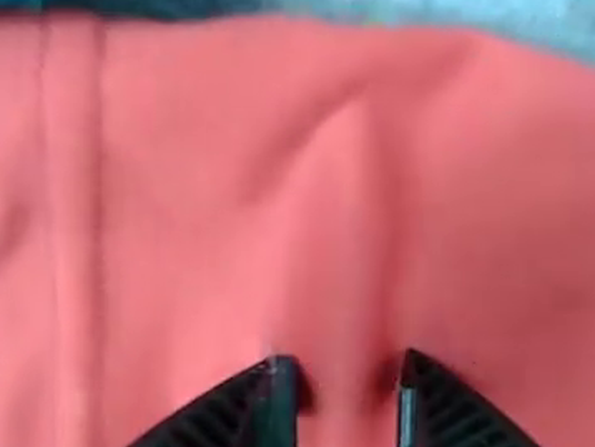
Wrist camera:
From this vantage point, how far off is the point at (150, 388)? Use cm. About 12.6cm from the camera.
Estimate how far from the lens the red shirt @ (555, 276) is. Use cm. It's about 12.1cm away.
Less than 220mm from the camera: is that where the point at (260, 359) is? yes
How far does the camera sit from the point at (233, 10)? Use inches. It's roughly 4.4in from the lens.
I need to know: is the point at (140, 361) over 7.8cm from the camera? yes
